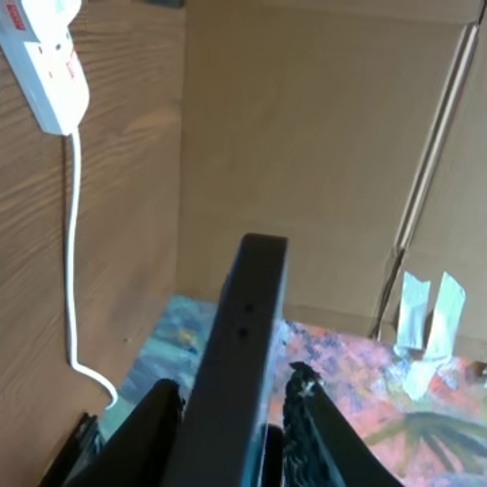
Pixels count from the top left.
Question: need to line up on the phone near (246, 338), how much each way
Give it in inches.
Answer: Go 0.3 in right and 0.7 in up.

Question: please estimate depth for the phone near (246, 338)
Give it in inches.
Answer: 3.4 in.

